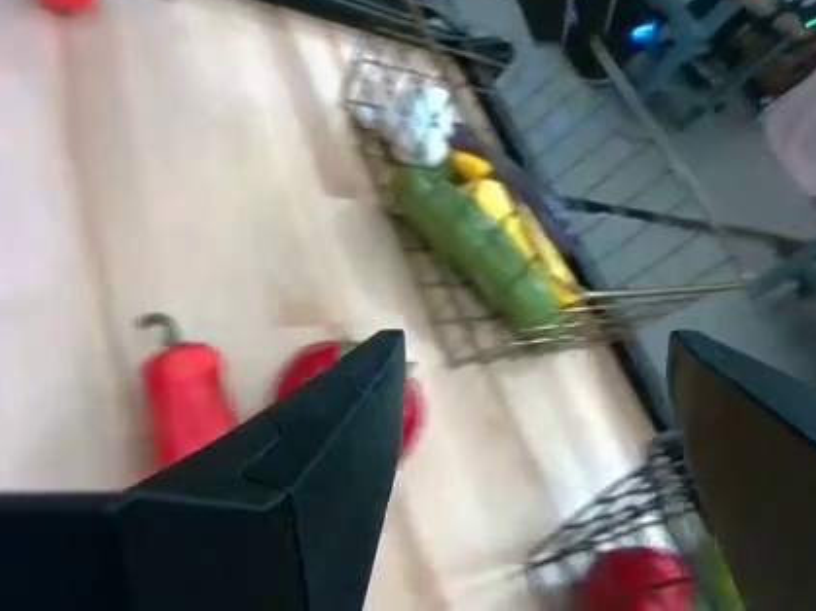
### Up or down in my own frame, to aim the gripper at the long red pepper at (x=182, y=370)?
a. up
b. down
b

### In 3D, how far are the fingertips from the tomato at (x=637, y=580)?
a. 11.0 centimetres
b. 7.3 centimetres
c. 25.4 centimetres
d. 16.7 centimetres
c

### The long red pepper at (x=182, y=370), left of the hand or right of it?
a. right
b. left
b

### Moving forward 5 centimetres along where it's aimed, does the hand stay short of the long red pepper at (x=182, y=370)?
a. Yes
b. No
a

